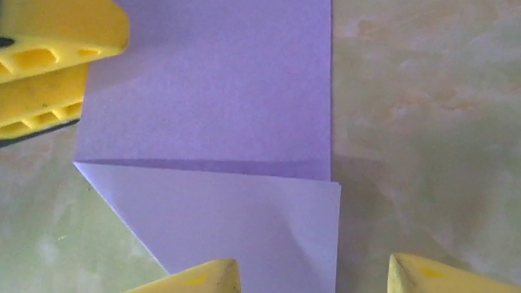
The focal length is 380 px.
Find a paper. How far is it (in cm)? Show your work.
Position in the image: (202, 121)
Opposite edges: (78, 145), (330, 159)
Size in pixels = √((330 - 78)² + (159 - 145)²) = 252 px
Real size ≈ 9.9 cm
Depth = focal length · real size / size in pixels = 380 · 9.9 / 252 = 14.9 cm
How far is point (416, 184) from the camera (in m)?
0.147
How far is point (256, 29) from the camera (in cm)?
17.1
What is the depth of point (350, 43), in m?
0.170
